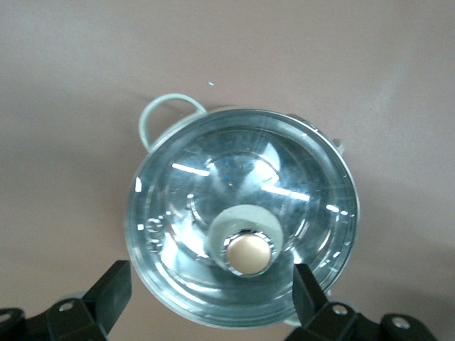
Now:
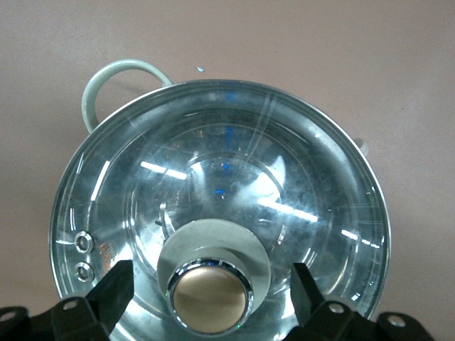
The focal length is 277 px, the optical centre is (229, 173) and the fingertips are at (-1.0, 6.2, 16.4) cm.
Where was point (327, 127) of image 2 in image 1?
[312, 135]
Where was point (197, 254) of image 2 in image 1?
[237, 227]
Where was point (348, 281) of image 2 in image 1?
[331, 241]
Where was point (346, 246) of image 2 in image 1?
[330, 217]
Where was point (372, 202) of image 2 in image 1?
[346, 183]
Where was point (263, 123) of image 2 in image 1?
[264, 131]
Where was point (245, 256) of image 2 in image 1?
[266, 226]
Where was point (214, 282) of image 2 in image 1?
[250, 243]
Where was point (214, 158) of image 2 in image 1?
[226, 156]
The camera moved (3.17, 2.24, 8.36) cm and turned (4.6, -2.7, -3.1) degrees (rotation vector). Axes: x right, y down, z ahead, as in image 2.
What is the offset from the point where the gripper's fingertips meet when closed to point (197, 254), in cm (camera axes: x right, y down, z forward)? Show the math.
In image 1: (237, 227)
Lens distortion: small
With the camera's turn undone = (237, 227) rotated by (-4.6, 2.7, 3.1) degrees = (247, 251)
Parallax in x = 247 − 197 = 50 px
Pixels from centre = 247 − 229 = 18 px
Depth = (focal length × move right − pixels from centre × move ahead) ÷ parallax = (277 × 3.17 − 18 × 8.36) ÷ 50 = (878.09 − 150.48) ÷ 50 = 727.61 ÷ 50 = 14.6 cm
Right of the camera = (x − centre x) × depth ÷ focal length = (197 − 229) × 14.6 ÷ 277 = -1.7 cm
Down from the camera = (y − centre y) × depth ÷ focal length = (254 − 173) × 14.6 ÷ 277 = 4.3 cm
Offset = (right, down, depth) − fingertips = (-1.7, 4.3, 14.6) − (-1.0, 6.2, 16.4) = (-0.7, -1.9, -1.8) cm
Is that point where the fingertips would close? no
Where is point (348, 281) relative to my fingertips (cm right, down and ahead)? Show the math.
In image 1: (331, 241)
Lens distortion: small
With the camera's turn undone = (331, 241) rotated by (-4.6, 2.7, 3.1) degrees = (344, 273)
Parallax in y = 273 − 281 = -8 px, too small to triangulate
Depth ≈ 19.3 cm
Right of the camera = (x − centre x) × depth ÷ focal length = (348 − 229) × 19.3 ÷ 277 = 8.3 cm
Down from the camera = (y − centre y) × depth ÷ focal length = (281 − 173) × 19.3 ÷ 277 = 7.5 cm
Offset = (right, down, depth) − fingertips = (8.3, 7.5, 19.3) − (-1.0, 6.2, 16.4) = (9.3, 1.3, 2.9) cm
Is that point where the fingertips would close? no
